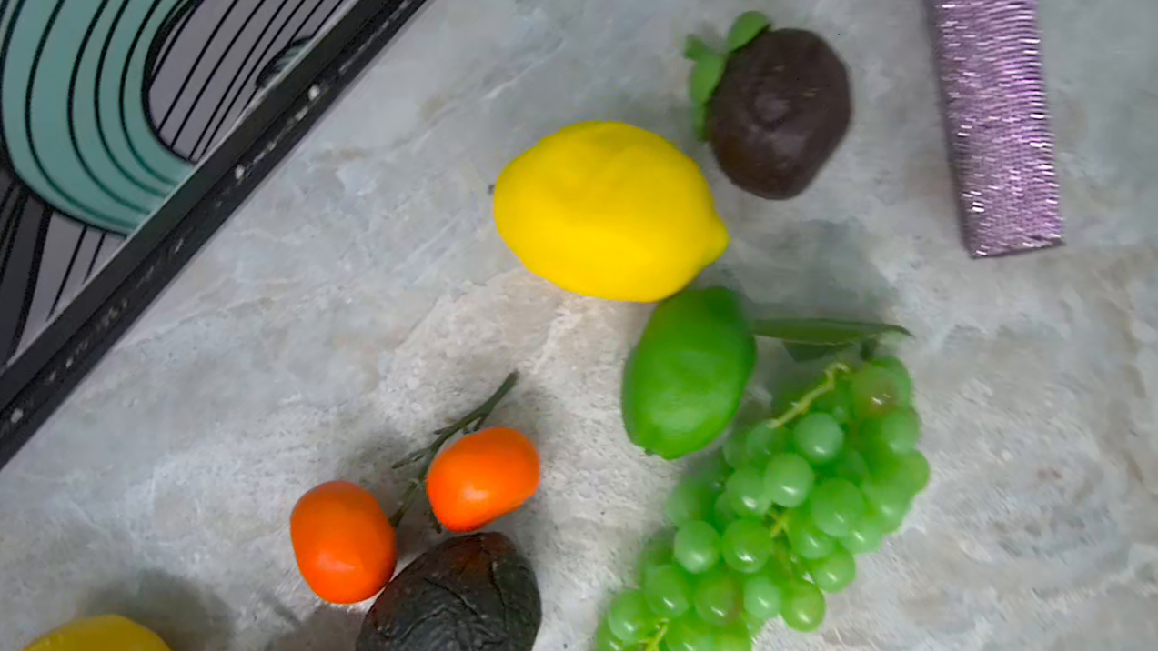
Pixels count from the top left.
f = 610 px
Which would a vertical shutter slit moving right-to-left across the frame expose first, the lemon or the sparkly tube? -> the sparkly tube
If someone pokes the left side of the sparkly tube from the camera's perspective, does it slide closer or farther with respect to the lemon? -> farther
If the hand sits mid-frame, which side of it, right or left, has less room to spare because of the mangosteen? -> right
